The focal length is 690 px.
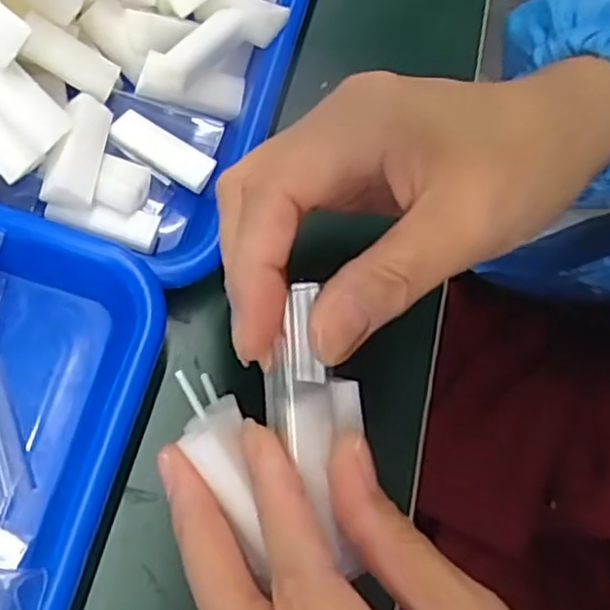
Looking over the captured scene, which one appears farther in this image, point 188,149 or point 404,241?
point 188,149

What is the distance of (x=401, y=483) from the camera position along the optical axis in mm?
285

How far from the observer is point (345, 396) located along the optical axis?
22.9 centimetres

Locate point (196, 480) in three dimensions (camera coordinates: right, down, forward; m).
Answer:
(-0.034, 0.052, 0.212)

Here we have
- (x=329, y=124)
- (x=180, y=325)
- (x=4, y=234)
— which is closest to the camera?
(x=329, y=124)

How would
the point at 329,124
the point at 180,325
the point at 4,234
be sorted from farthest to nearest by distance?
1. the point at 180,325
2. the point at 4,234
3. the point at 329,124

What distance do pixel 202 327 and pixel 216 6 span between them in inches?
5.58

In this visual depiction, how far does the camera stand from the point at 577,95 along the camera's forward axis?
0.228 meters

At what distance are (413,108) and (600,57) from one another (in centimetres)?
8.3

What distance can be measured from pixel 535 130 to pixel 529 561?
0.675 feet

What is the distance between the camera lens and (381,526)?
8.27 inches

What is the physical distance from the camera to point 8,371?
26.0cm

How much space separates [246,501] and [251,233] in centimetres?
7.8

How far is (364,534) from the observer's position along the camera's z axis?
20.9 cm

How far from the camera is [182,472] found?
0.213 meters

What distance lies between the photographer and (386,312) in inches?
8.36

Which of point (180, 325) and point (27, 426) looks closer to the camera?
point (27, 426)

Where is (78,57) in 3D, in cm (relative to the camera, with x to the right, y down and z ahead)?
(-9.5, -10.3, 26.4)

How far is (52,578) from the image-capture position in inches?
8.95

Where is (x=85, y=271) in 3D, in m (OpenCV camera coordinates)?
(-0.087, -0.013, 0.257)

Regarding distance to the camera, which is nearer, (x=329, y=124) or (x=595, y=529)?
(x=329, y=124)

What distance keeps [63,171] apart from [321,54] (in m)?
0.148

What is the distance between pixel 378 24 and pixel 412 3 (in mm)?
22
